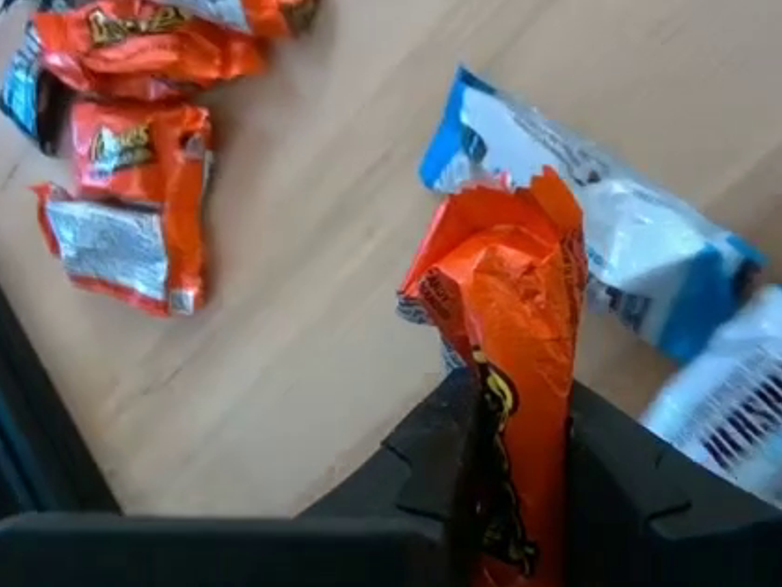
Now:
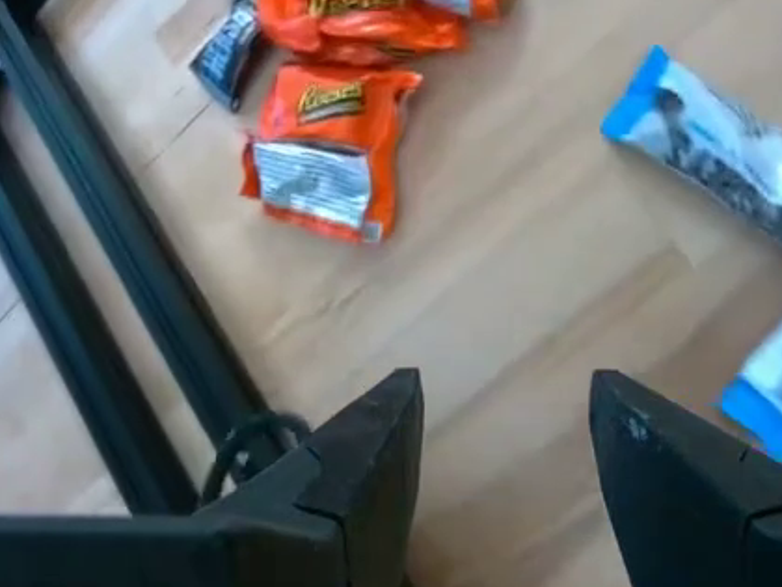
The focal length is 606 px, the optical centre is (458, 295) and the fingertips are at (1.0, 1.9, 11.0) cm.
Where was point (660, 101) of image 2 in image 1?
[466, 141]
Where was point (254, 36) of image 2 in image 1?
[42, 70]
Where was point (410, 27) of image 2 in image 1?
[189, 53]
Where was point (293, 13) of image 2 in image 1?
[74, 42]
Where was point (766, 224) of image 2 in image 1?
[604, 307]
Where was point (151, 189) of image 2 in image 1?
out of view
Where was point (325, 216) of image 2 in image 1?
[127, 286]
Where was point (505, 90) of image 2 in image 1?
[315, 120]
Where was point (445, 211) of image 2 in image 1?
[260, 276]
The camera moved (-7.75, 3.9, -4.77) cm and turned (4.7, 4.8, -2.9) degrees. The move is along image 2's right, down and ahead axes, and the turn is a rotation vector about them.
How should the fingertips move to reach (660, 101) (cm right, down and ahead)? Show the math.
Same point in image 1: (466, 141)
Lens distortion: small
Corrected for the turn = (466, 141) rotated by (-4.7, -4.8, 2.9) degrees = (422, 192)
Parallax in x = 422 − 660 = -238 px
Pixels from centre = 422 − 458 = -36 px
Depth = (focal length × move right − pixels from centre × move ahead) / parallax = (606 × (-7.75) − (-36) × (-4.77)) / (-238) = (-4696.5 − 171.72) / (-238) = -4868.22 / (-238) = 20.5 cm
Right of the camera = (x − centre x) × depth / focal length = (660 − 458) × 20.5 / 606 = 6.8 cm
Down from the camera = (y − centre y) × depth / focal length = (101 − 295) × 20.5 / 606 = -6.6 cm
Offset = (right, down, depth) − fingertips = (6.8, -6.6, 20.5) − (1.0, 1.9, 11.0) = (5.8, -8.5, 9.5) cm
Between the fingers? no
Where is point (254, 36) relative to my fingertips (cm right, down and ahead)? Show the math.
Same point in image 1: (42, 70)
Lens distortion: small
Corrected for the turn = (42, 70) rotated by (-4.7, -4.8, 2.9) degrees = (-12, 90)
Parallax in x = -12 − 254 = -266 px
Pixels from centre = -12 − 458 = -470 px
Depth = (focal length × move right − pixels from centre × move ahead) / parallax = (606 × (-7.75) − (-470) × (-4.77)) / (-266) = (-4696.5 − 2241.9) / (-266) = -6938.4 / (-266) = 26.1 cm
Right of the camera ≈ -8.9 cm
Down from the camera ≈ -11.3 cm
Offset = (right, down, depth) − fingertips = (-8.9, -11.3, 26.1) − (1.0, 1.9, 11.0) = (-9.9, -13.2, 15.1) cm
Between the fingers? no
